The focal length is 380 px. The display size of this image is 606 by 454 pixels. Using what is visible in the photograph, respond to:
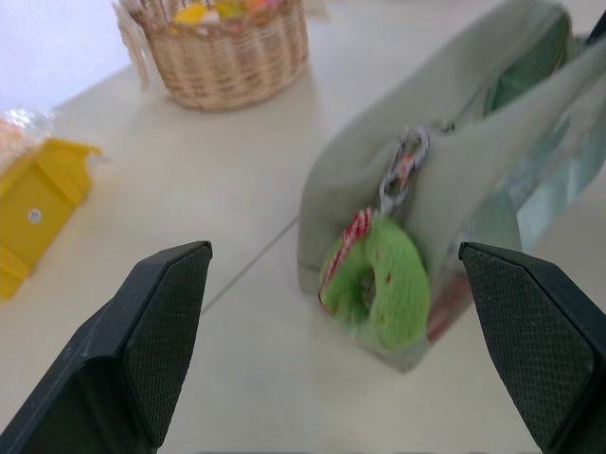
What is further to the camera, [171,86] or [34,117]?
[171,86]

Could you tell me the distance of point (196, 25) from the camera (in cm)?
35.7

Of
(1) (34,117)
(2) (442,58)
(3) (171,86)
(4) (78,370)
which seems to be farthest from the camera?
(3) (171,86)

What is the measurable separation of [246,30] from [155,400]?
380 millimetres

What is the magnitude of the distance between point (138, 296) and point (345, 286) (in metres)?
0.119

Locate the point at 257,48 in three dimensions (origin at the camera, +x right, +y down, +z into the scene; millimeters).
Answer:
(-49, -189, 384)

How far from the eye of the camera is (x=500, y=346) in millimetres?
83

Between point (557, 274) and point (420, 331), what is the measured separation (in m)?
0.088

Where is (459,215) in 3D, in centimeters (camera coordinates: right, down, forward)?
(6.1, -0.6, 14.5)

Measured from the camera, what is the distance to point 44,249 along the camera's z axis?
335mm

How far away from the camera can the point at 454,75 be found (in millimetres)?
200

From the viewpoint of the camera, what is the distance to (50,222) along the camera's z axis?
33.8 centimetres

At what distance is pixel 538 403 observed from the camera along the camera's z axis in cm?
6.9

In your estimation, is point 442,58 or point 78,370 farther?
point 442,58

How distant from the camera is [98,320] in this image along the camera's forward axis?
6.4cm

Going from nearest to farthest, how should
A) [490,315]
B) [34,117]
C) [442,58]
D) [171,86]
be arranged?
[490,315] < [442,58] < [34,117] < [171,86]

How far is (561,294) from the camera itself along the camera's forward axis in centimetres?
6.8

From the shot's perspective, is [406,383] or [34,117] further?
[34,117]

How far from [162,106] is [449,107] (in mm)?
369

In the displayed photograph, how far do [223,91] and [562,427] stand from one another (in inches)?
16.25

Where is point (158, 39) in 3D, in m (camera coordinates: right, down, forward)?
(-0.146, -0.192, 0.370)

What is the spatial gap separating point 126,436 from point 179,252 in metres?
0.038

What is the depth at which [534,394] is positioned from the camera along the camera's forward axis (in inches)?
2.78
